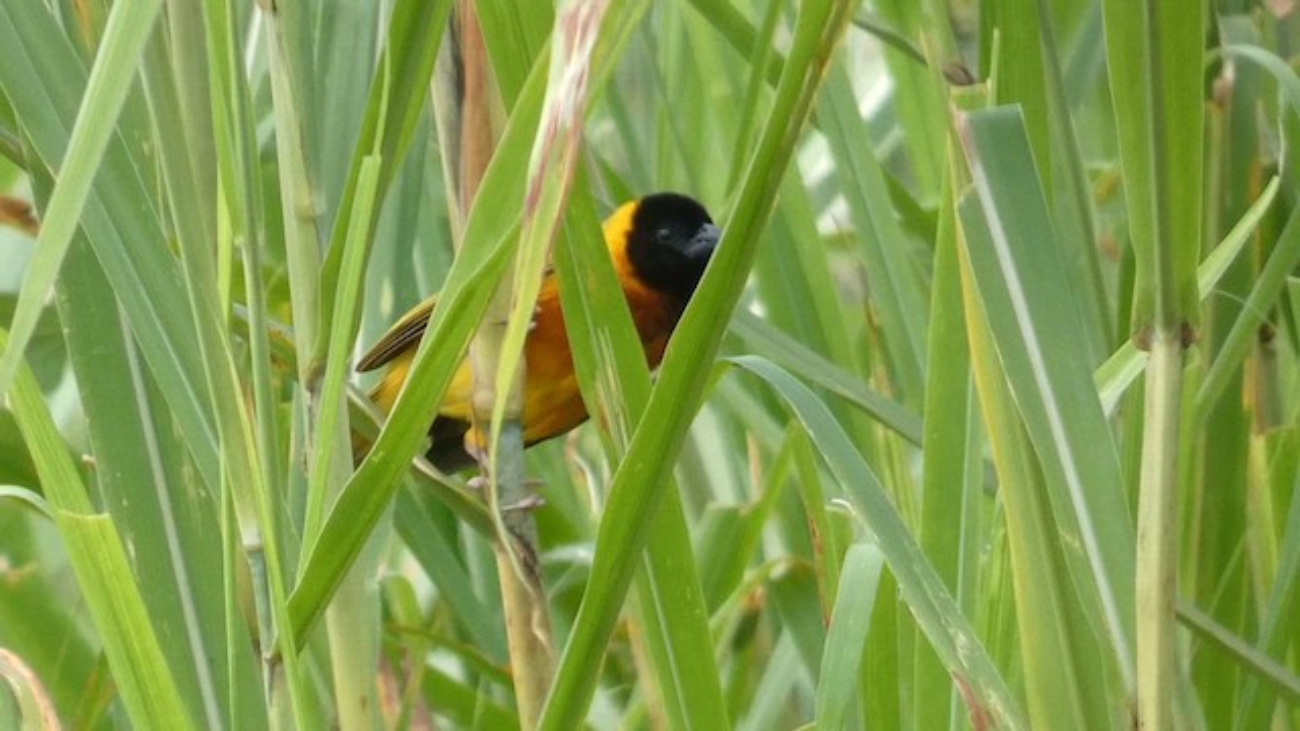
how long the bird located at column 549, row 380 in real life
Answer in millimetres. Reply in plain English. The estimated length of the bird located at column 549, row 380 is 140 millimeters.
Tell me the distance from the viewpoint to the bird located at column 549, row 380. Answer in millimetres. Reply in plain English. The bird located at column 549, row 380 has a depth from the camera of 882 millimeters.
